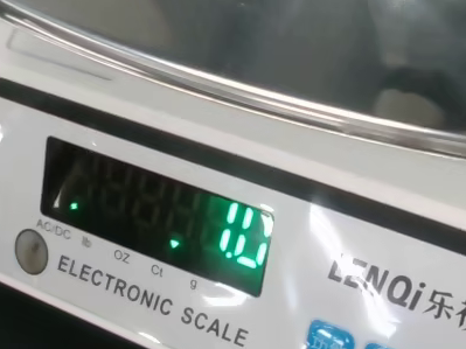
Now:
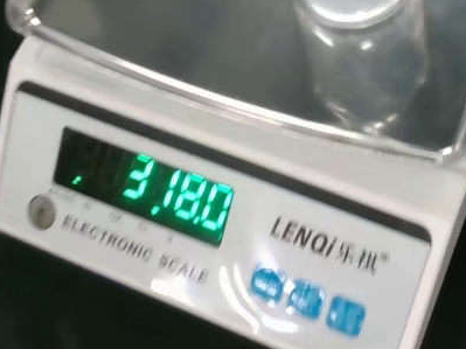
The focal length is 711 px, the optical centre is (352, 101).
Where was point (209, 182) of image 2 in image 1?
[241, 205]
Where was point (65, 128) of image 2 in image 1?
[51, 140]
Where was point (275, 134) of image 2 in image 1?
[323, 133]
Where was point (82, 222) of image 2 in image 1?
[81, 264]
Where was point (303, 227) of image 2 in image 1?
[374, 266]
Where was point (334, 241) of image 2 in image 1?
[421, 286]
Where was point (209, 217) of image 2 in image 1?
[245, 254]
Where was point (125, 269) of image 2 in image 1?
[140, 325]
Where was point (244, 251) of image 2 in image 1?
[294, 301]
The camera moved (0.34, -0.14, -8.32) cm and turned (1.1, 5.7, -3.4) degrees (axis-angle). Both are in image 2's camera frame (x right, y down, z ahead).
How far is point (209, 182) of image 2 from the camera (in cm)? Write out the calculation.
Match in image 1: (241, 205)
Lens distortion: small
Corrected for the turn = (241, 205) rotated by (-1.1, -5.7, 3.4) degrees = (160, 212)
Disparity in x = 160 − 209 = -49 px
Pixels from centre = 160 − 352 = -192 px
Depth = (focal length × move right − pixels from centre × move ahead) / disparity = (711 × 0.34 − (-192) × (-8.32)) / (-49) = (241.74 − 1597.44) / (-49) = -1355.7 / (-49) = 27.7 cm
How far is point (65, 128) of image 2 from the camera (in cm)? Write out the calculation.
Match in image 1: (51, 140)
Lens distortion: small
Corrected for the turn = (51, 140) rotated by (-1.1, -5.7, 3.4) degrees = (-39, 135)
Disparity in x = -39 − 65 = -104 px
Pixels from centre = -39 − 352 = -391 px
Depth = (focal length × move right − pixels from centre × move ahead) / disparity = (711 × 0.34 − (-391) × (-8.32)) / (-104) = (241.74 − 3253.12) / (-104) = -3011.38 / (-104) = 29.0 cm
